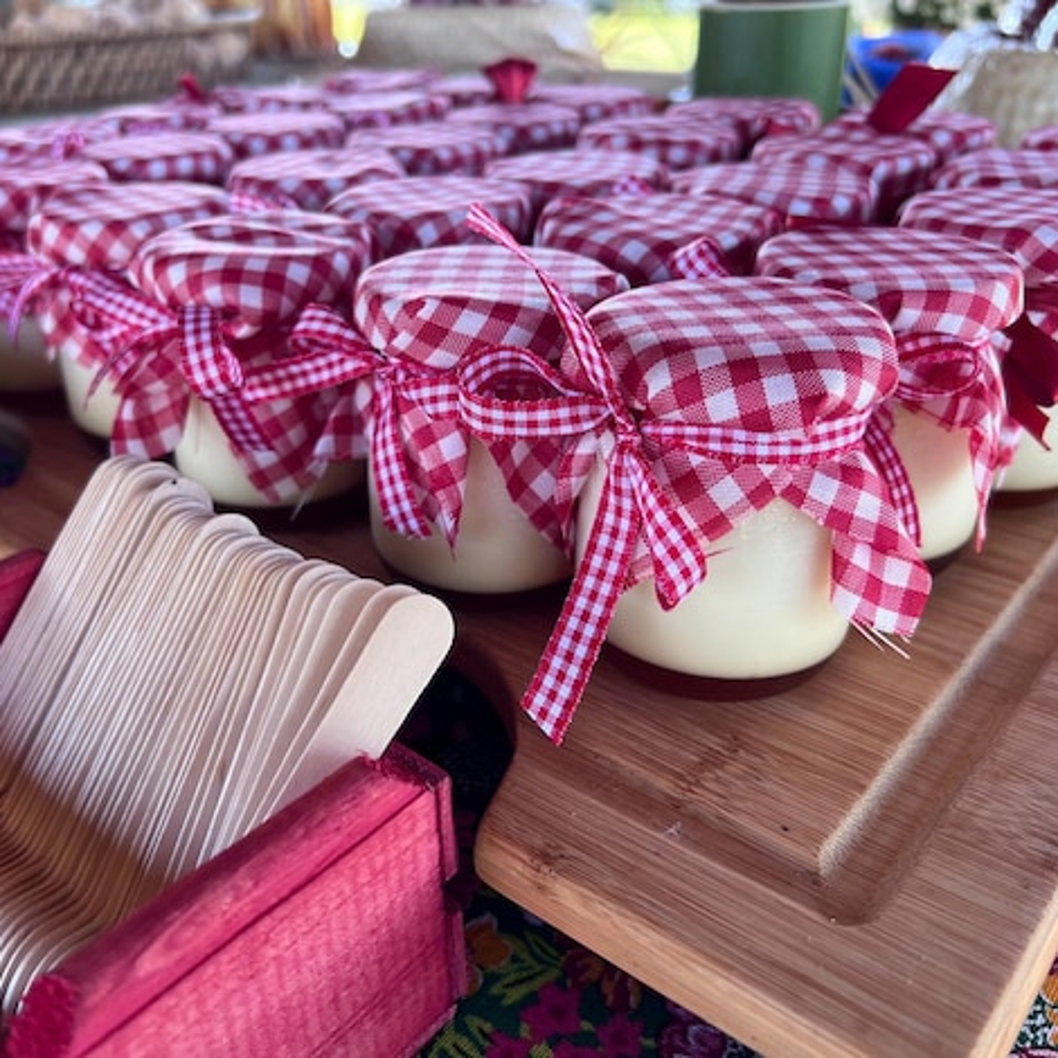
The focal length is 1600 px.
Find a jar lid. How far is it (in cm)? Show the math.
Position in the image: (746, 352)
Endpoints: (566, 356), (897, 363)
Size in pixels = √((897 − 566)² + (363 − 356)²) = 331 px
Actual size ≈ 6.4 cm
Depth = focal length × actual size / size in pixels = 1600 × 6.4 / 331 = 30.9 cm
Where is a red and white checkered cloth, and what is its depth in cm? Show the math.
Position in the image: (710, 449)
Endpoints: (575, 494), (894, 372)
Size in pixels = √((894 − 575)² + (494 − 372)²) = 342 px
Actual size ≈ 6.8 cm
Depth = focal length × actual size / size in pixels = 1600 × 6.8 / 342 = 31.8 cm
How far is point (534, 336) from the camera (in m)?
0.342
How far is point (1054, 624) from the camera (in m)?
0.387
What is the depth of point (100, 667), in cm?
35.4
